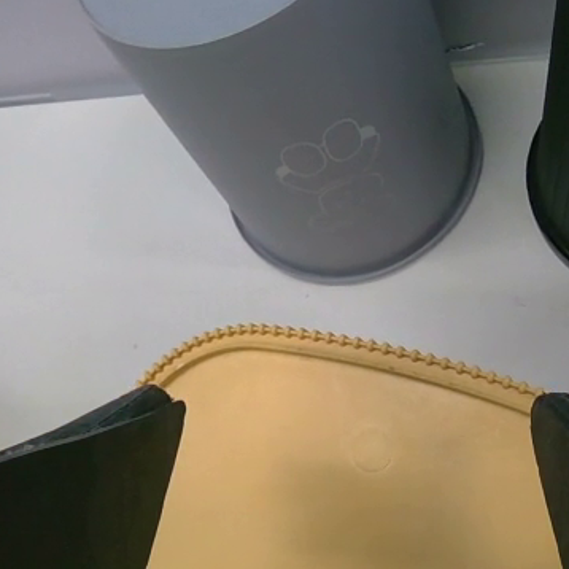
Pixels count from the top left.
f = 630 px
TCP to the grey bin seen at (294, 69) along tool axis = 247 millimetres.
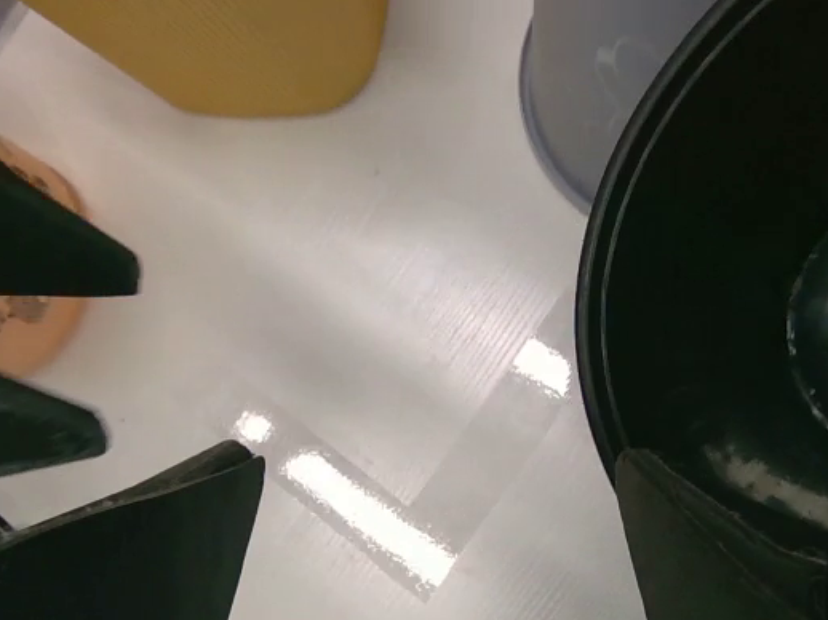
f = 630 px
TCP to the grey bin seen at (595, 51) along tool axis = 227 millimetres.
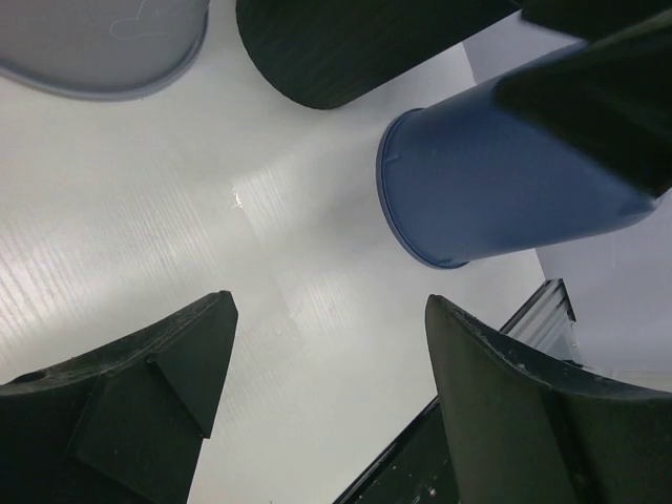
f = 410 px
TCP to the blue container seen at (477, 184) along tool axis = 264 millimetres.
